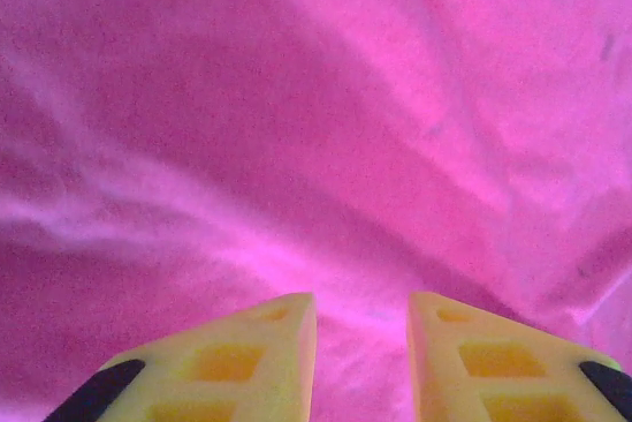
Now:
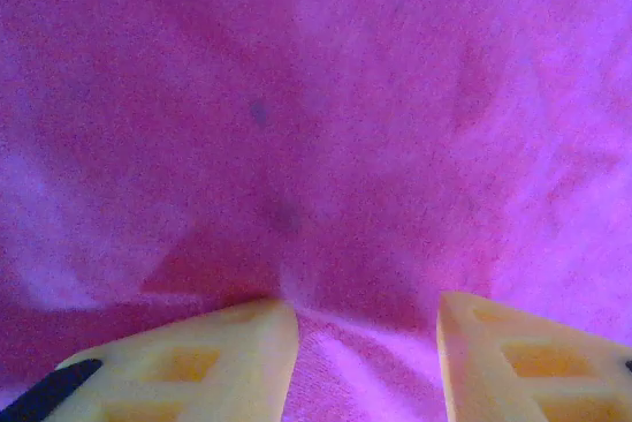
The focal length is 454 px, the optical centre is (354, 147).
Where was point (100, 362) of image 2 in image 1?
on the gripper
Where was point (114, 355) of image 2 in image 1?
on the gripper
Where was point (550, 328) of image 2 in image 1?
on the gripper
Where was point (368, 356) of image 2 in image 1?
out of view
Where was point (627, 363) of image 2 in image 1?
on the gripper
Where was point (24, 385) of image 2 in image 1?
on the gripper
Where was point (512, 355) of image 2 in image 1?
on the gripper
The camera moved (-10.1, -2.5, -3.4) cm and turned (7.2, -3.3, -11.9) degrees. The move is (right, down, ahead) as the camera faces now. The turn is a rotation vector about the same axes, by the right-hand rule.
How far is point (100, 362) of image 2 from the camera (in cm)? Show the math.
In image 1: it moves with the camera, so can't triangulate
Depth by eye: about 6.3 cm
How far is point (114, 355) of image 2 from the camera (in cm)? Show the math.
In image 1: it moves with the camera, so can't triangulate
Depth by eye: about 6.5 cm
